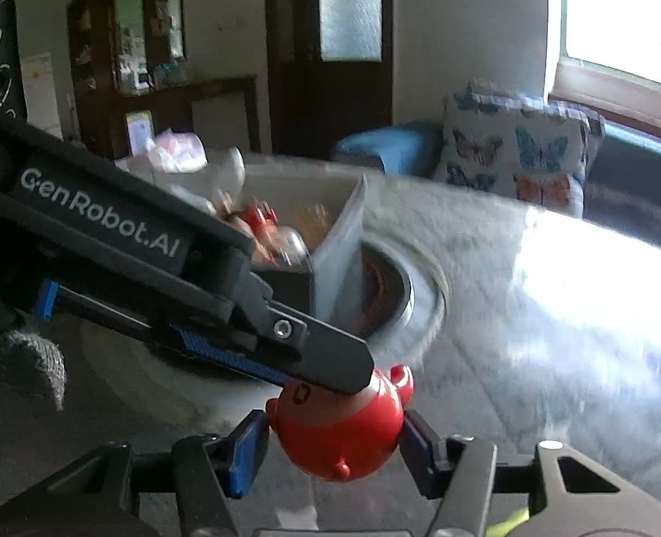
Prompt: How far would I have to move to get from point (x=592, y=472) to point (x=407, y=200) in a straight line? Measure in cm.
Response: It's about 48.4 cm.

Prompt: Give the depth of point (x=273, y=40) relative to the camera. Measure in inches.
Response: It's roughly 88.2 in from the lens.

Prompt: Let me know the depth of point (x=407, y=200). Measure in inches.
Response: Roughly 20.8 in from the viewpoint.

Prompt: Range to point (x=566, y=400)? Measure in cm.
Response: It's roughly 22.4 cm from the lens.

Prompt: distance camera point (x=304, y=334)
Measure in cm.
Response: It's roughly 11.8 cm from the lens.

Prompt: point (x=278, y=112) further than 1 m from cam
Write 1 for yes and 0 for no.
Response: 1

